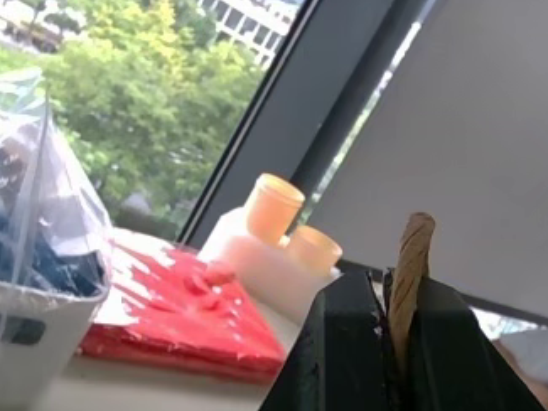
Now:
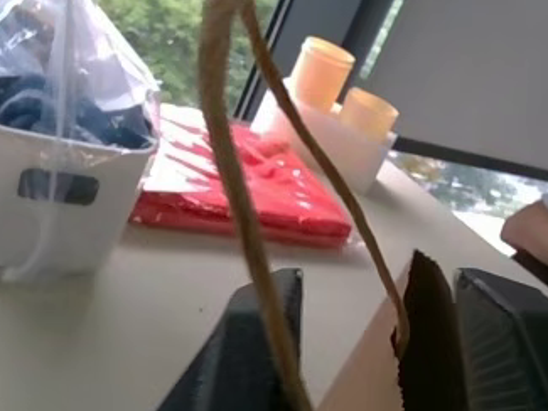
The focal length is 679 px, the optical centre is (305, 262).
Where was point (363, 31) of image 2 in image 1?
[318, 159]
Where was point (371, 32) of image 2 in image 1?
[326, 160]
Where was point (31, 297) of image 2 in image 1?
out of view
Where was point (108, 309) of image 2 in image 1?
out of view
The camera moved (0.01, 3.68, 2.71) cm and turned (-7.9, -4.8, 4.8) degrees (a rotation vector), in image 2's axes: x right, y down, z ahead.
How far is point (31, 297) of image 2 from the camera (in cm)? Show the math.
Same point in image 1: out of view, so can't triangulate
Depth ≈ 38.4 cm
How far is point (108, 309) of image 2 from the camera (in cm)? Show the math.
Same point in image 1: out of view, so can't triangulate
Depth ≈ 40.2 cm
